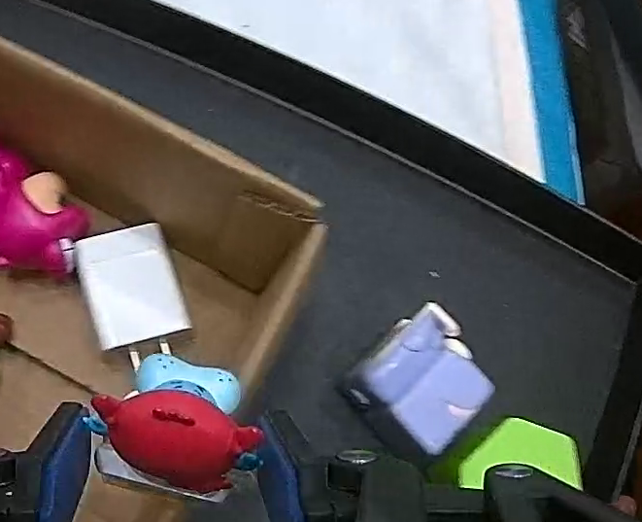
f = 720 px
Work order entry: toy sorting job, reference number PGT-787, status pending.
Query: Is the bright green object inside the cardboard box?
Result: No, it's outside the box.
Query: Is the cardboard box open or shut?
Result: Open
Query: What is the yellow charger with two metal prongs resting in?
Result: The charger is white, and it's in the cardboard box.
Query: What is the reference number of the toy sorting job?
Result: PGT-787
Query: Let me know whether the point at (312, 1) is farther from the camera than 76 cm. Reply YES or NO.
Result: NO
